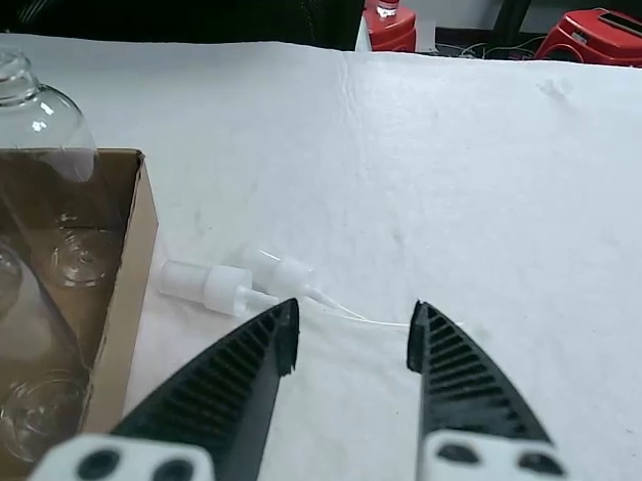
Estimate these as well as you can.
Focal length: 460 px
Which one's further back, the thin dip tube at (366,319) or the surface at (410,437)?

It's the thin dip tube at (366,319).

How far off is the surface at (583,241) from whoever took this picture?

About 30.7 centimetres from the camera.

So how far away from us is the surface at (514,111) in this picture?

Around 40.8 centimetres.

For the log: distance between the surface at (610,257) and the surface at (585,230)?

~2.4 centimetres

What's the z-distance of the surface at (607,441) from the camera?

21.8 centimetres, roughly.

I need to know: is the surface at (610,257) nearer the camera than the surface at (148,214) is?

No

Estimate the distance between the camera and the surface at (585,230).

The depth is 31.3 centimetres.

